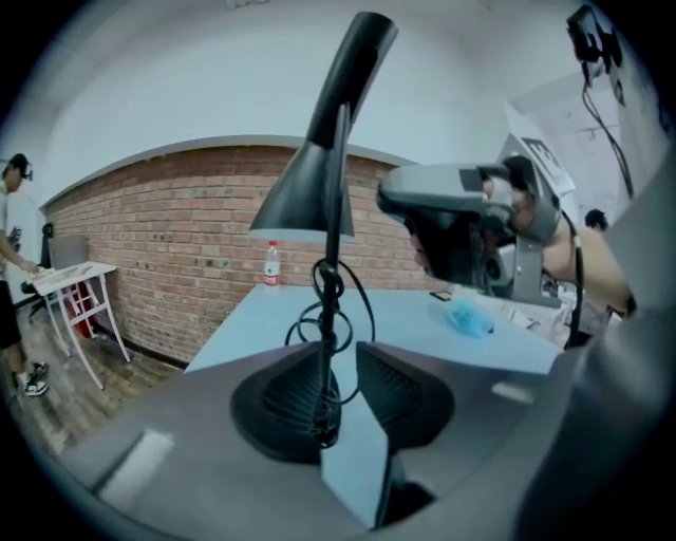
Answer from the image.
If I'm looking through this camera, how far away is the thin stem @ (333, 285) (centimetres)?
Relative to the camera, the thin stem @ (333, 285) sits at a depth of 13.3 cm.
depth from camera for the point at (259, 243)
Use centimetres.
The z-distance from the camera to the point at (259, 243) is 71.7 cm.
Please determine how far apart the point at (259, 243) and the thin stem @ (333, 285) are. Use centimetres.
Going straight from the point at (259, 243) to the thin stem @ (333, 285) covers 70.5 cm.
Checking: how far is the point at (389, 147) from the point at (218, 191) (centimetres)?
The vector from the point at (389, 147) to the point at (218, 191) has a length of 82.0 cm.
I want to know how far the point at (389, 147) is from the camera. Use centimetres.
The point at (389, 147) appears at a camera distance of 58.3 cm.
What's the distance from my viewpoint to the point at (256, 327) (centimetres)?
The point at (256, 327) sits 42.8 cm from the camera.
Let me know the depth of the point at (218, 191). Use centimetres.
From the lens, the point at (218, 191) is about 62.2 cm away.
